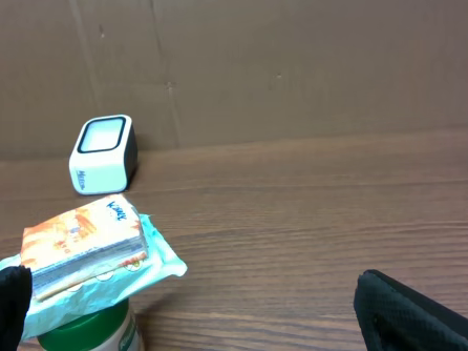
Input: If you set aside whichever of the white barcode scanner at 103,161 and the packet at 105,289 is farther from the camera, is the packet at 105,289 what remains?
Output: yes
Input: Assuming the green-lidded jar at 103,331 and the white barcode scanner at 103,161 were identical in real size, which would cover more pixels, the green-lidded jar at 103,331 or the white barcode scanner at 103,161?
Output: the green-lidded jar
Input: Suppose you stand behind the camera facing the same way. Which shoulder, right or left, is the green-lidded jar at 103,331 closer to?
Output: left
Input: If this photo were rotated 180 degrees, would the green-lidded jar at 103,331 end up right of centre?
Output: yes
